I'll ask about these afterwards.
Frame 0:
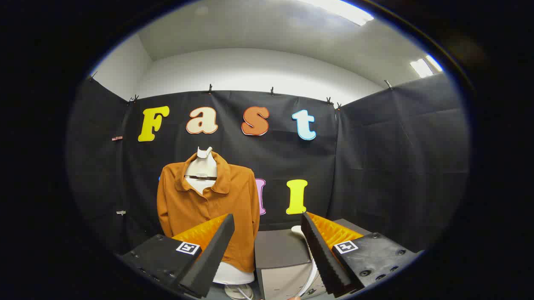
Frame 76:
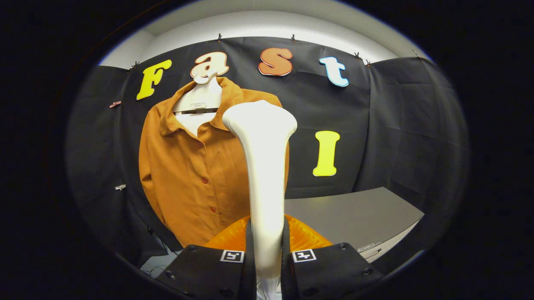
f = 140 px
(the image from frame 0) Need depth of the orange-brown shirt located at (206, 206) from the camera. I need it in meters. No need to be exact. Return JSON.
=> {"estimate_m": 0.44}
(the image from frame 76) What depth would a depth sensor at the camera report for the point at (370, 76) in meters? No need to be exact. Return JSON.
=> {"estimate_m": 0.70}
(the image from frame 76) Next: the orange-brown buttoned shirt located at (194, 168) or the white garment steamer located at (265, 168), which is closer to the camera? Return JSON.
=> {"estimate": "white garment steamer"}
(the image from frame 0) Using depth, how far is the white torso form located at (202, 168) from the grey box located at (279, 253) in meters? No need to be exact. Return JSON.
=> {"estimate_m": 0.48}
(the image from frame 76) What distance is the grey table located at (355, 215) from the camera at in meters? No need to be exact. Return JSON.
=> {"estimate_m": 0.31}
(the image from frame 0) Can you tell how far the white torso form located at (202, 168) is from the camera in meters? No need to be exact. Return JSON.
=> {"estimate_m": 0.49}
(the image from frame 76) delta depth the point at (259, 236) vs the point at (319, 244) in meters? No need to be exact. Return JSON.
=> {"estimate_m": 0.03}
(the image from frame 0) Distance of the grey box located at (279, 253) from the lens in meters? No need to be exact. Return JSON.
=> {"estimate_m": 0.38}
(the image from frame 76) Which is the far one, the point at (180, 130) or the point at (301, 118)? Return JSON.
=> {"estimate": "point at (301, 118)"}
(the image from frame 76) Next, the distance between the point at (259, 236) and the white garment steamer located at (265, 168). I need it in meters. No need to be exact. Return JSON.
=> {"estimate_m": 0.07}
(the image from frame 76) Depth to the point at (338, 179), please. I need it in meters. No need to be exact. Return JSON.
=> {"estimate_m": 0.82}
